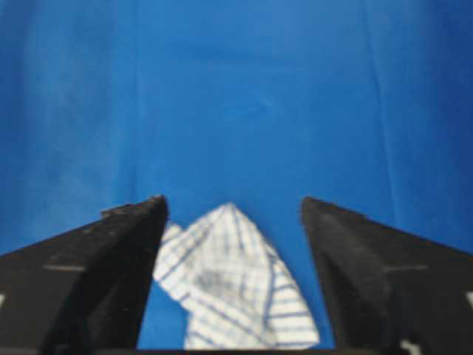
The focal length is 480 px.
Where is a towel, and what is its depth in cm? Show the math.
Position in the image: (230, 289)
Opposite edges: (186, 309), (286, 266)
Apparent span = √((286 - 186)² + (309 - 266)²) = 109 px
Real span ≈ 10.5 cm
Distance = focal length · real span / apparent span = 480 · 10.5 / 109 = 46.2 cm
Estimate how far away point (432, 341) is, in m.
0.077
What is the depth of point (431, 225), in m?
0.507
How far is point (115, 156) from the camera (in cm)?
51.6
